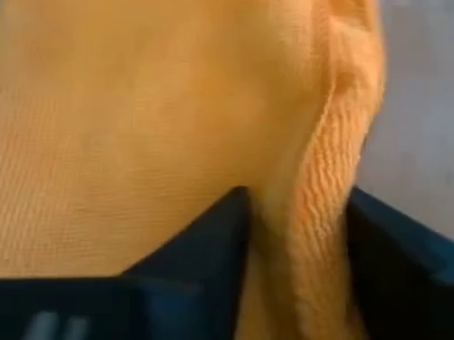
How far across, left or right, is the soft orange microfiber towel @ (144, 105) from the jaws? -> Left: 4.8 cm.
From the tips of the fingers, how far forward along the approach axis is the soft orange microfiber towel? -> 2.0 cm.
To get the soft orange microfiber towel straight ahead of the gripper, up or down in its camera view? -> Up.
